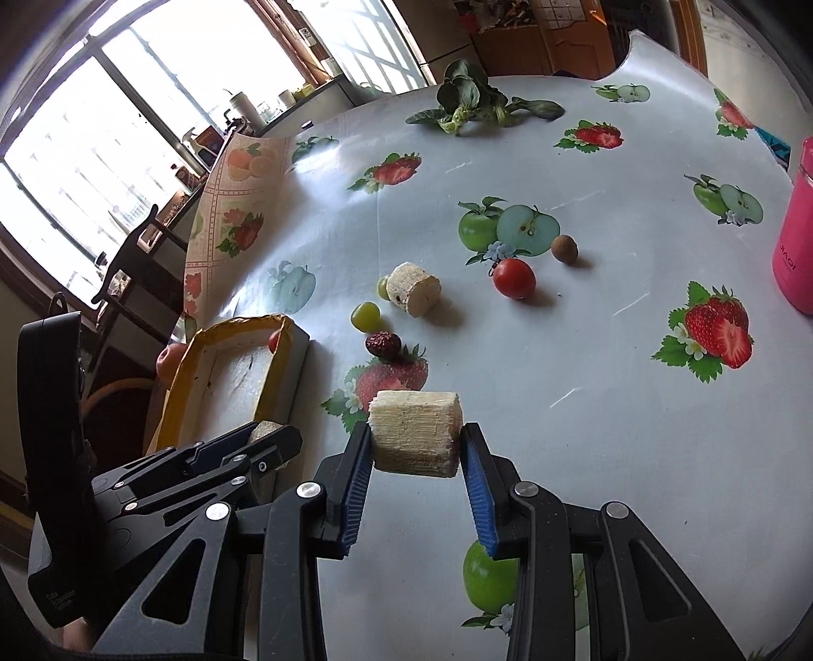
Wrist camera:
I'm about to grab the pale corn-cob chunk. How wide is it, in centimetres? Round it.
roughly 3 centimeters
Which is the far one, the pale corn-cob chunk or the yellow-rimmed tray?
the yellow-rimmed tray
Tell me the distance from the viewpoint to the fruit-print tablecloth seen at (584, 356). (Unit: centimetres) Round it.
roughly 18 centimeters
